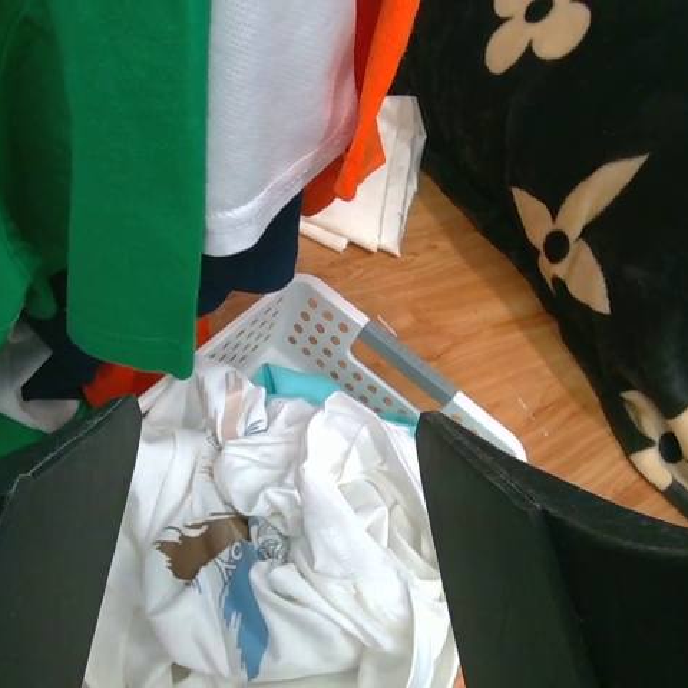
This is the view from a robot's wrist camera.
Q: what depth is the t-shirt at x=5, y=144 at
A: about 0.202 meters
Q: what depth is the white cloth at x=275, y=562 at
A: about 0.259 meters
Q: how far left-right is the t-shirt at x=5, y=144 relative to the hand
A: 0.101 meters to the left
